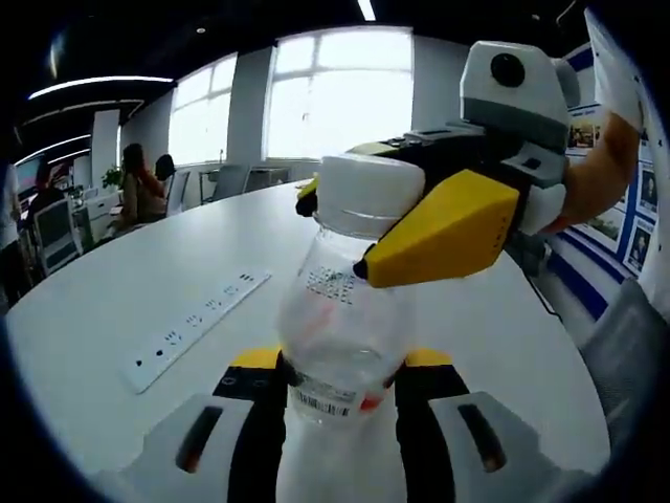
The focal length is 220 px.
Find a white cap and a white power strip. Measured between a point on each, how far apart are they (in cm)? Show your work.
White cap: pixel (366, 193), depth ≈ 5.7 cm
White power strip: pixel (247, 280), depth ≈ 35.2 cm
Offset in the image plane ≈ 17.9 cm
Depth offset = 35.2 − 5.7 = 29.5 cm
Total distance = √(offset in the image plane² + depth offset²) = √(17.9² + 29.5²) = 34.5 cm
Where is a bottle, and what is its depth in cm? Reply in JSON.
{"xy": [345, 329], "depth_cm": 7.2}
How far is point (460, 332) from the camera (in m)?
0.27
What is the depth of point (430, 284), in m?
0.39
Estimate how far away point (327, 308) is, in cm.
7.3
